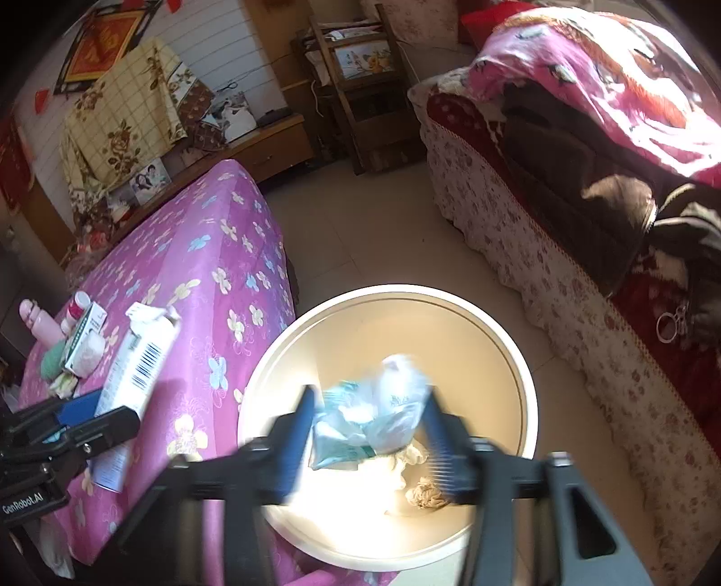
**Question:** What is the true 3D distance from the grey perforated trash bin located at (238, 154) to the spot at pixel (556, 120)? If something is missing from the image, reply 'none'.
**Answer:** none

